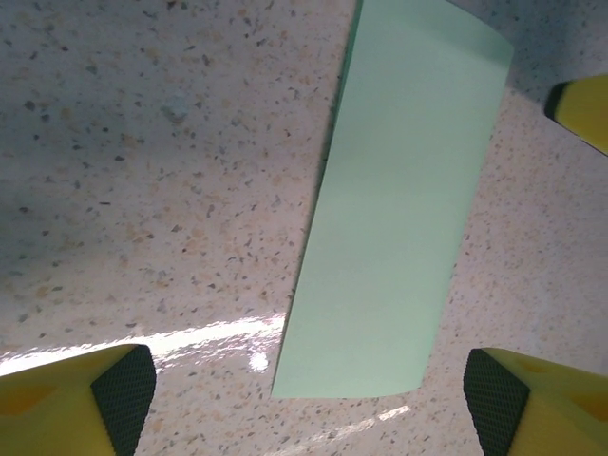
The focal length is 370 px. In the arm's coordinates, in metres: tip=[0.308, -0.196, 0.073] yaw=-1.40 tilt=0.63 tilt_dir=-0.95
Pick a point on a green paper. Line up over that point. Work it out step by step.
Green paper: at (429, 68)
Where the gripper would land: (222, 285)
Offset right in the image: about 0.107 m
Offset up in the image: about 0.090 m
Image right, in the arm's axes = (cos(yaw), sin(yaw)) = (cos(-1.40), sin(-1.40)) = (0.170, -0.985)
Image up, in the arm's axes = (-sin(yaw), cos(yaw)) = (0.985, 0.170)
Move = offset right * image right + offset up * image up = 0.107 * (0.170, -0.985) + 0.090 * (0.985, 0.170) = (0.107, -0.090) m
New position = tip + move = (0.308, -0.196) + (0.107, -0.090) = (0.415, -0.286) m
Distance to move = sqrt(0.107^2 + (-0.090)^2) = 0.140 m
Lined up to begin with (within 0.02 m)? 0.140 >= 0.02, so no
